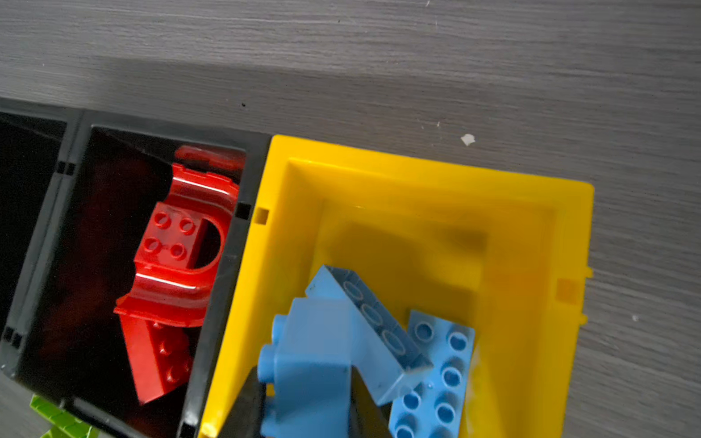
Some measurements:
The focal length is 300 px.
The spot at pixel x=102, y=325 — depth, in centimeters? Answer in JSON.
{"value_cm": 17.7}
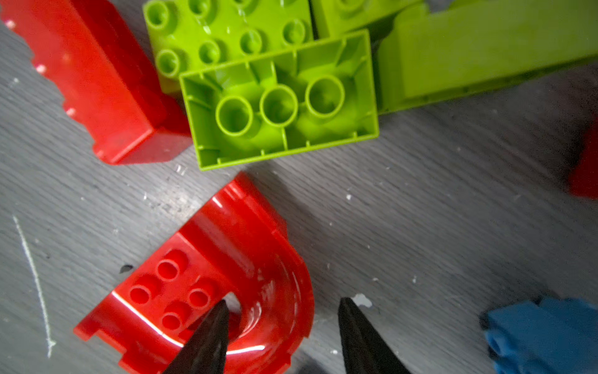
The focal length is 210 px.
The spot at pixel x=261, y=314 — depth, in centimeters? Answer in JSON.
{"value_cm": 8.8}
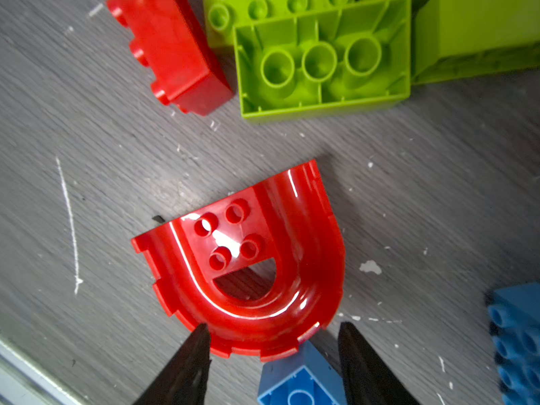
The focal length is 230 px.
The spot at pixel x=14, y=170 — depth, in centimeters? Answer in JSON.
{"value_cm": 13.8}
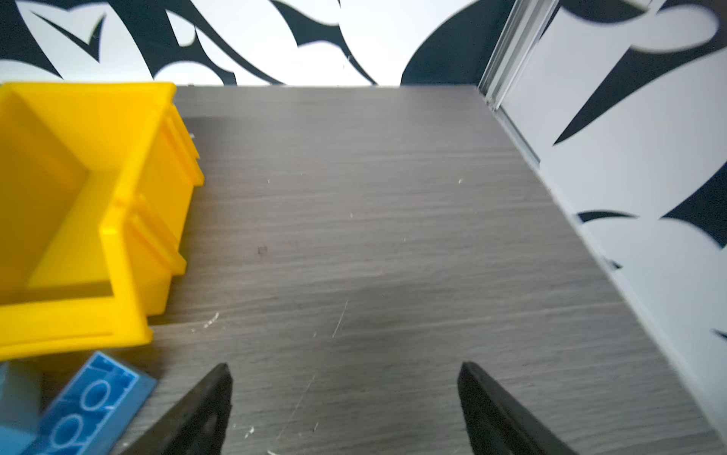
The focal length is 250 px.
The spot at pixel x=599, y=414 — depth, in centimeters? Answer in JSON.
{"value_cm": 16.8}
